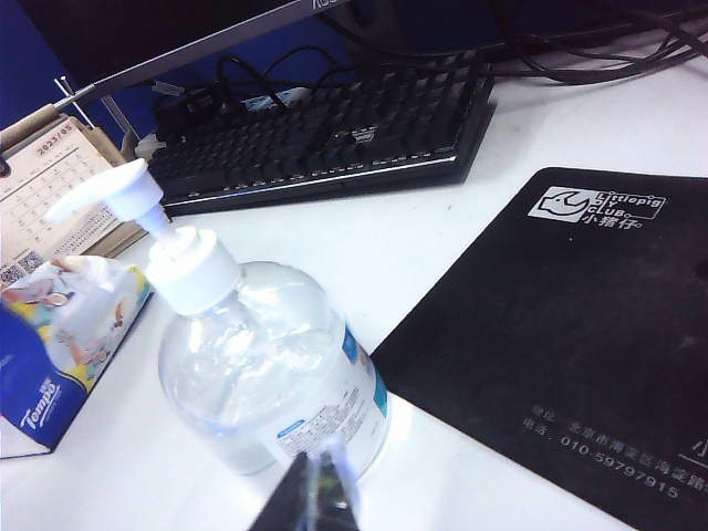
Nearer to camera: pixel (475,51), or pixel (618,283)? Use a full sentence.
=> Comparing pixel (475,51) and pixel (618,283), the smaller distance from the camera belongs to pixel (618,283).
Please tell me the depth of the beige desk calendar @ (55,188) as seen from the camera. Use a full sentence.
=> The scene depth at the beige desk calendar @ (55,188) is 51.1cm.
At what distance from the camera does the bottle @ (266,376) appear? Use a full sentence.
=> Relative to the camera, the bottle @ (266,376) sits at a depth of 19.5cm.
